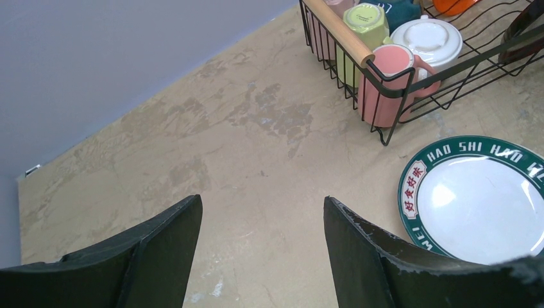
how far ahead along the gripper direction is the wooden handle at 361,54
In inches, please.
7.6 inches
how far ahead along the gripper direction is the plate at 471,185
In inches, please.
5.6 inches
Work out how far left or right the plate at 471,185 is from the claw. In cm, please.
28.0 centimeters right
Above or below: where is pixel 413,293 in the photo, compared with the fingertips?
below
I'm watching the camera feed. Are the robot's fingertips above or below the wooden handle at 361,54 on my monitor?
below
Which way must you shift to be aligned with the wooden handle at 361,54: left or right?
right
